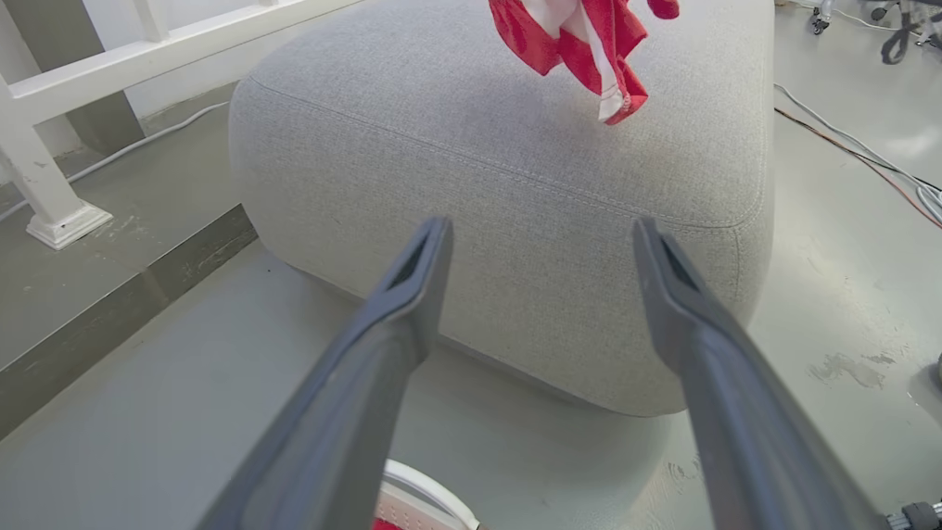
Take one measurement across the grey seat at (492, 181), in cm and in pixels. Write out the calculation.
True span ≈ 52.6 cm
Endpoints: (235, 181), (774, 181)
Span in the image = 774 - 235 = 539 px
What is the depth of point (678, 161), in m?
0.36
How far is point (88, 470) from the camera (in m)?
0.42
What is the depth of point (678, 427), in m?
0.53
